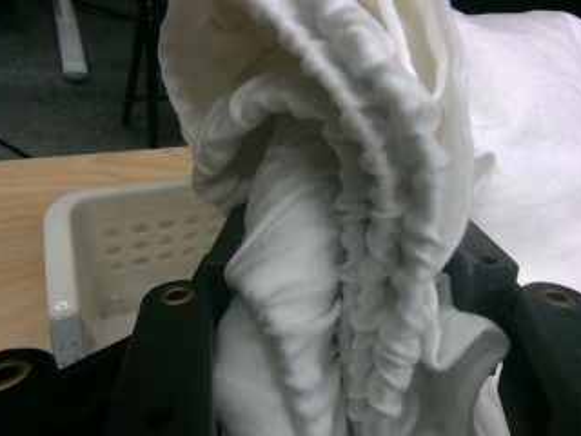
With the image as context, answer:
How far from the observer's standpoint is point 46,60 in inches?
52.18

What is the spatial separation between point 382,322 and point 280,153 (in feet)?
0.126

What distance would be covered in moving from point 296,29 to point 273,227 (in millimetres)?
35

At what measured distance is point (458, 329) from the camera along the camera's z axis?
6.9cm

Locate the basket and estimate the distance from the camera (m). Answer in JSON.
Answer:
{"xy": [68, 264], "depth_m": 0.173}

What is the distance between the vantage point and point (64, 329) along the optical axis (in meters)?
0.155

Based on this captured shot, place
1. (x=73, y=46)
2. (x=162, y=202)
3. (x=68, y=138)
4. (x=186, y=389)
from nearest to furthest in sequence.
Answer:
(x=186, y=389) → (x=162, y=202) → (x=68, y=138) → (x=73, y=46)

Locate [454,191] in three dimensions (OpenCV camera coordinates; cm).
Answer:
(2.6, -0.4, 6.2)

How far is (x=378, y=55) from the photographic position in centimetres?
5.7

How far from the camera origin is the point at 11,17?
1423 mm

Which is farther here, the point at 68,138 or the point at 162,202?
the point at 68,138

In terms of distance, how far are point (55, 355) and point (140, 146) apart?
112.1 centimetres

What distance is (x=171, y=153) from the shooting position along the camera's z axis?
34.5 cm

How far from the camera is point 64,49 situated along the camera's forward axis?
1.320 metres

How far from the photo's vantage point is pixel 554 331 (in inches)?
2.33

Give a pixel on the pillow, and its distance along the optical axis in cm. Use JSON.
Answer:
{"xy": [358, 226], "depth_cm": 7.1}

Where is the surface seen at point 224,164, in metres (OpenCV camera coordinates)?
(-0.015, -0.012, 0.091)

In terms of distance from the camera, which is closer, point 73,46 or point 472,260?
point 472,260

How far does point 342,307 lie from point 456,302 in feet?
0.073
